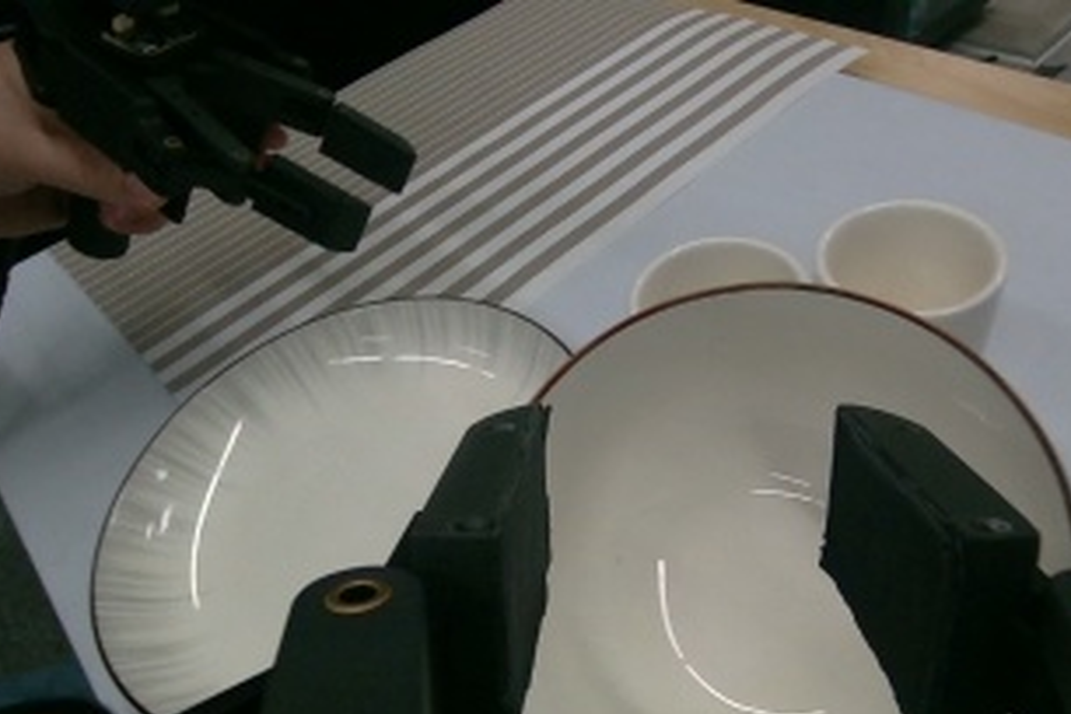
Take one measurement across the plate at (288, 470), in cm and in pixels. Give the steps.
Real span: about 17.8 cm
Edges: (103, 646), (478, 305)
Span in pixels = sqrt((478 - 103)^2 + (646 - 305)^2) = 507 px
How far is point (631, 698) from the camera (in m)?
0.18
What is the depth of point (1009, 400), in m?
0.14
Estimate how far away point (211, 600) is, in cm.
28.0
